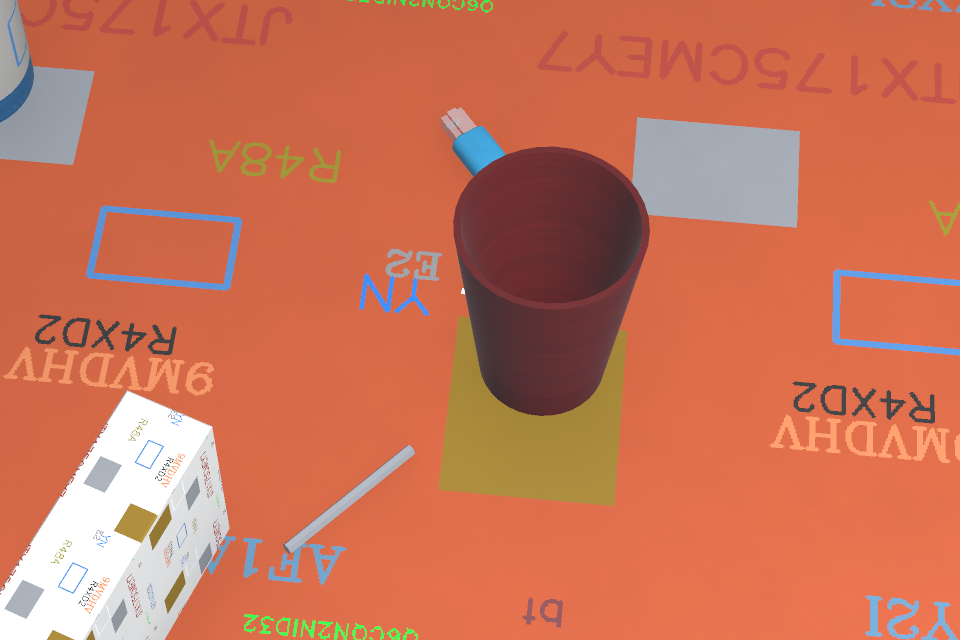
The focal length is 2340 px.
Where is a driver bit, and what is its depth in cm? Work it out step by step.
Pixel: (348, 499)
Edge pixels: (286, 549), (412, 448)
Span in the image = sqrt((412 - 286)^2 + (549 - 448)^2) = 161 px
Real span ≈ 7.1 cm
Depth = focal length * real span / span in the image = 2340 * 7.1 / 161 = 103.2 cm
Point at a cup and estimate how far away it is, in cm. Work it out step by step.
Pixel: (548, 255)
Edge pixels: (456, 248), (626, 307)
Span in the image = sqrt((626 - 456)^2 + (307 - 248)^2) = 180 px
Real span ≈ 7.4 cm
Depth = focal length * real span / span in the image = 2340 * 7.4 / 180 = 96.2 cm
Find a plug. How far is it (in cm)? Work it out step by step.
Pixel: (470, 141)
Edge pixels: (454, 150), (483, 127)
Span in the image = sqrt((483 - 454)^2 + (150 - 127)^2) = 37 px
Real span ≈ 1.8 cm
Depth = focal length * real span / span in the image = 2340 * 1.8 / 37 = 113.8 cm
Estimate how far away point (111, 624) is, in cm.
89.2
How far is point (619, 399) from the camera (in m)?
1.028
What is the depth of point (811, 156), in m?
1.099
